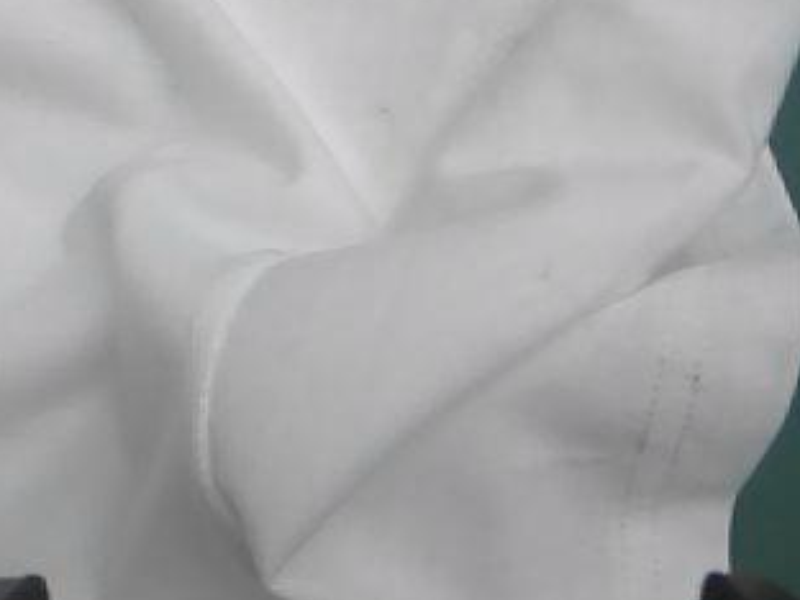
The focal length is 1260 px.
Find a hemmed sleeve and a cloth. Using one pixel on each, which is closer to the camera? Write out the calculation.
Hemmed sleeve: at (493, 416), depth ≈ 21.4 cm
Cloth: at (214, 201), depth ≈ 24.8 cm
Comparison: 21.4 < 24.8
Answer: hemmed sleeve
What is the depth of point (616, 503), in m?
0.224
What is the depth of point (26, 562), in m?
0.255
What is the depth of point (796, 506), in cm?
25.0
